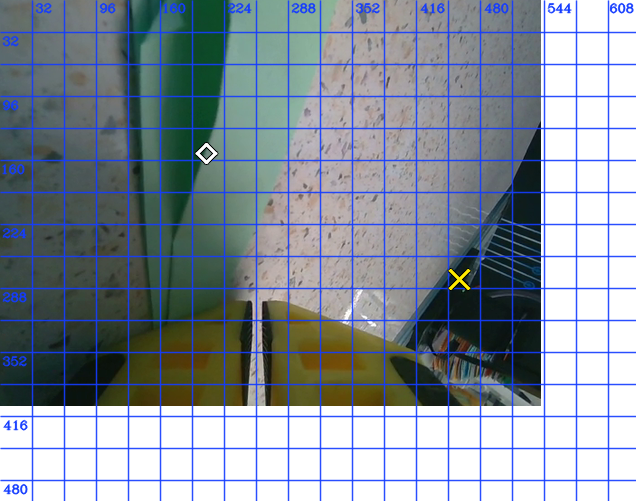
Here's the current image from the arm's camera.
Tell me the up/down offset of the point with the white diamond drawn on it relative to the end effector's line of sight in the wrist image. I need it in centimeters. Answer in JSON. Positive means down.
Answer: {"down_cm": -4.8}
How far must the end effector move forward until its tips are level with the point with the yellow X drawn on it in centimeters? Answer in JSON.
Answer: {"answer_cm": 27.9}
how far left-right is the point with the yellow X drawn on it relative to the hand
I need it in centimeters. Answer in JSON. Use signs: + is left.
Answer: {"left_cm": -25.7}
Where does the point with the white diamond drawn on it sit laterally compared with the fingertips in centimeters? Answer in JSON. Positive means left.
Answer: {"left_cm": 1.0}
